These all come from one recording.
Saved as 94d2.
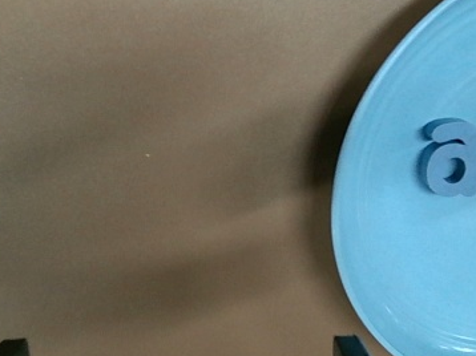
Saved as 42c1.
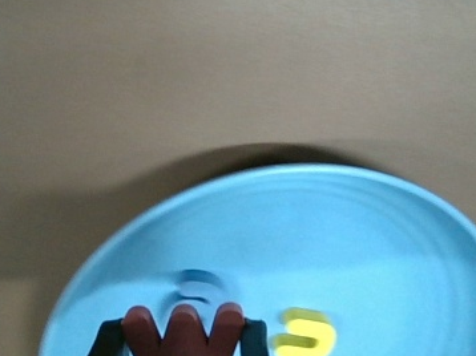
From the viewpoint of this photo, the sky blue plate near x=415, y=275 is 22.7 centimeters away.
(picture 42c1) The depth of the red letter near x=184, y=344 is 14.7 centimeters.
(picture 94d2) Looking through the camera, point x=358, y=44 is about 21.0 centimeters away.
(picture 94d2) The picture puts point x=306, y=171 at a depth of 22.7 centimeters.
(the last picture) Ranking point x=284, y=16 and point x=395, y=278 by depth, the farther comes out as point x=395, y=278.
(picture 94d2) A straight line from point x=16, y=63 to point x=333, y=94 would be 13.1 centimeters long.
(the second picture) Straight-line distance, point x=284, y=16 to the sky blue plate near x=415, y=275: 12.5 centimeters.
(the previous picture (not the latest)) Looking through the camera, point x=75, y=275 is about 23.6 centimeters away.
